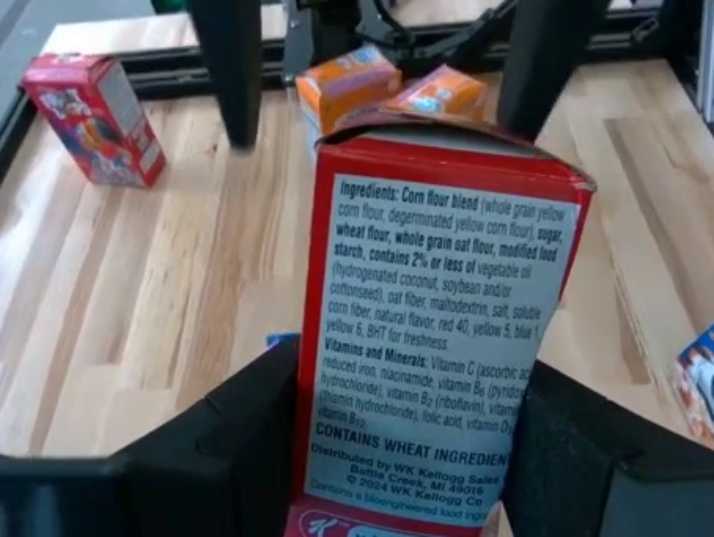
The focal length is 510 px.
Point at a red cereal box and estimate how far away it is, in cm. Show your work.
Position in the image: (433, 312)
Endpoints: (304, 328), (538, 348)
Apparent size = sqrt((538 - 304)^2 + (348 - 328)^2) = 235 px
Actual size ≈ 3.6 cm
Distance = focal length * actual size / apparent size = 510 * 3.6 / 235 = 7.8 cm
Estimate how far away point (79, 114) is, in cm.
44.9
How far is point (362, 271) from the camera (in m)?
0.076
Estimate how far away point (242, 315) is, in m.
0.423
